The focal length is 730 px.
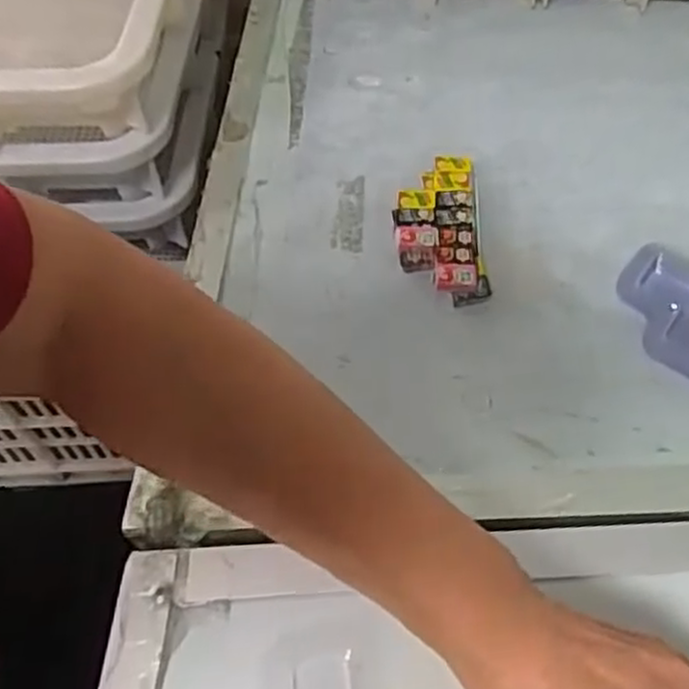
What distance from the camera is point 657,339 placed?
426mm

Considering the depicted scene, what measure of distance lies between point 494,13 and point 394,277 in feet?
1.135

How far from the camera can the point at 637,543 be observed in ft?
1.216

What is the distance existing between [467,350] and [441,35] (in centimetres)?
34.3

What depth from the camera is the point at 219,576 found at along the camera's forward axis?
0.388 m

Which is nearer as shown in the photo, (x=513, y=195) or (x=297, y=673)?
(x=297, y=673)

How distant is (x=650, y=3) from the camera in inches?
25.56

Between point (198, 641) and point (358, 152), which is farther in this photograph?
point (358, 152)

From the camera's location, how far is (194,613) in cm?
37.9

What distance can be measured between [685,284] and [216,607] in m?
0.329

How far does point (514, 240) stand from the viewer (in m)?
0.498

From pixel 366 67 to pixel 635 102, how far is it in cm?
23.3

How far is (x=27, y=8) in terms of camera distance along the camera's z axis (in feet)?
2.182

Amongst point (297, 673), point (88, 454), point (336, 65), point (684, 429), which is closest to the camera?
point (297, 673)

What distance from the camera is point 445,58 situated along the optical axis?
2.019 feet

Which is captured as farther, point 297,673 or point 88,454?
point 88,454

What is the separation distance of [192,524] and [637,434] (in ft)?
0.805

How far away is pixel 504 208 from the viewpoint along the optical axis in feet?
1.703

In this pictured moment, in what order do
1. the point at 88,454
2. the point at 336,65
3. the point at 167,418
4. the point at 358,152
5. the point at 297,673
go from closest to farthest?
the point at 167,418, the point at 297,673, the point at 88,454, the point at 358,152, the point at 336,65

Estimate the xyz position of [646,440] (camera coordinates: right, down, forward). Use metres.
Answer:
(0.174, 0.055, 0.404)

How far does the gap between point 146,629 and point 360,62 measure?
46.2 centimetres

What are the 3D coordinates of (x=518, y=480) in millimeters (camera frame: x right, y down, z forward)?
(97, 74, 399)

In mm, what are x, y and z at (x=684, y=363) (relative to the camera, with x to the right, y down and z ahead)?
(207, 12, 419)
